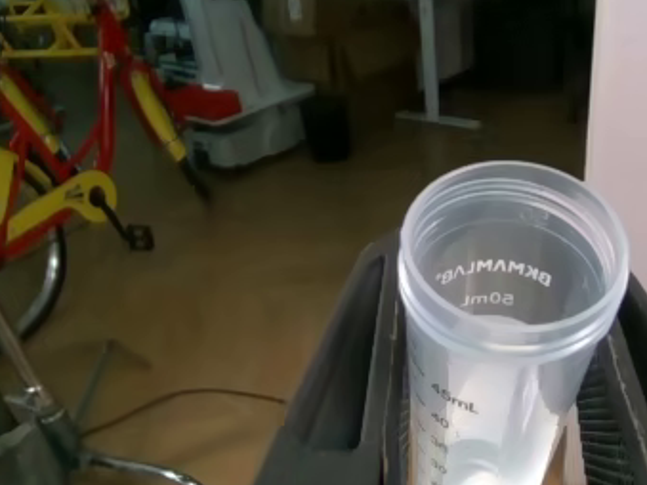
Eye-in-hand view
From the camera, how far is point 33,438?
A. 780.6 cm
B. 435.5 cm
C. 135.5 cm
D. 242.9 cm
C. 135.5 cm
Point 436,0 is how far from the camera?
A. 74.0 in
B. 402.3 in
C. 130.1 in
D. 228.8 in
C. 130.1 in
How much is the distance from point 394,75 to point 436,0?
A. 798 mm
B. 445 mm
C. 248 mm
B. 445 mm
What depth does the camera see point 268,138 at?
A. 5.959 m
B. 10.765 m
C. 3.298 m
C. 3.298 m
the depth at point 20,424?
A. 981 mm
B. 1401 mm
B. 1401 mm
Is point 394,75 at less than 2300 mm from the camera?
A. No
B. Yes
A. No
